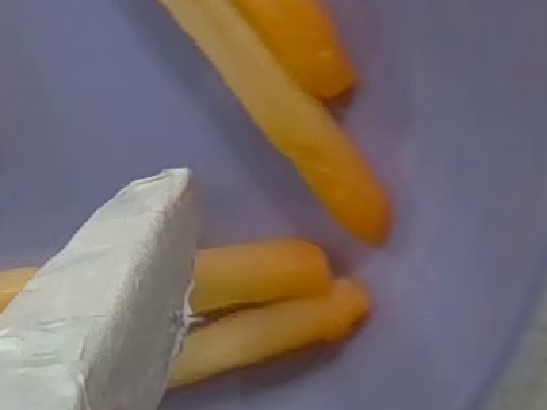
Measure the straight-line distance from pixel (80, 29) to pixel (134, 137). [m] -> 0.018
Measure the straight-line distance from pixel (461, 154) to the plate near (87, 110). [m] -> 0.059
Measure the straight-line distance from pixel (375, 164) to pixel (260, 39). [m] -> 0.025
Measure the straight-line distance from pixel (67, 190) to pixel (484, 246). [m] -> 0.068
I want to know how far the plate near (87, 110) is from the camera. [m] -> 0.144
